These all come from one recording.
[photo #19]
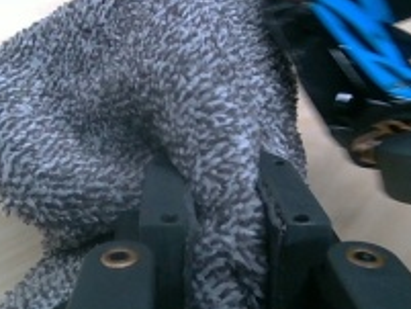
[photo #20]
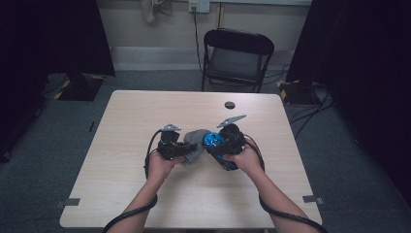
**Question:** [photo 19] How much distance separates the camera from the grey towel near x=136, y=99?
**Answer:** 92 mm

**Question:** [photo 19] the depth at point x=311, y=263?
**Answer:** 71 mm

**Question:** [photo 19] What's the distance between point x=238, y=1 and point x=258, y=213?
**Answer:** 56 mm

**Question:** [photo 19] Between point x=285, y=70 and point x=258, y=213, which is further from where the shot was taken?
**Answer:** Point x=285, y=70

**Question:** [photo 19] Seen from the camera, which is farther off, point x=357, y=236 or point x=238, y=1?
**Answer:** Point x=357, y=236

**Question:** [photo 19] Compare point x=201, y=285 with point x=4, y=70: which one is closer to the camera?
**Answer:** Point x=201, y=285

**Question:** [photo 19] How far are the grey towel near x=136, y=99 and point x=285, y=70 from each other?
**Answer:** 38 mm

